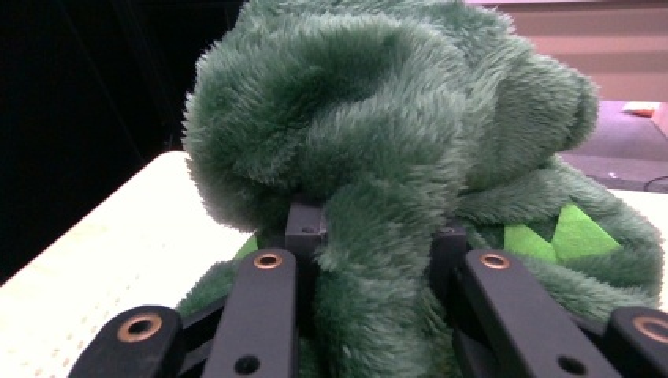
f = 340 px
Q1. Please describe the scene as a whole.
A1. A gripper with black fingers is grasping a furry green item that has bright green pointed pieces attached to it. Beneath it is a light-colored surface with small perforations. The background is very dark on the left, while the right side shows a purplish surface and a pinkish-beige area.

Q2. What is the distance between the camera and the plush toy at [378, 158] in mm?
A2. 74 millimetres

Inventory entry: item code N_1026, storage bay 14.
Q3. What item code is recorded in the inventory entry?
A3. The recorded item code is N_1026.

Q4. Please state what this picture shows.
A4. The picture shows a fuzzy dark green plush object held between the black jaws of a gripper above a pale surface.

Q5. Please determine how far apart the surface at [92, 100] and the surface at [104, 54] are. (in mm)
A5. 154 millimetres

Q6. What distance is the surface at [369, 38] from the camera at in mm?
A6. 76 millimetres

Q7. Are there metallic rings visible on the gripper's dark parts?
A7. Yes, metallic rings are visible on them.

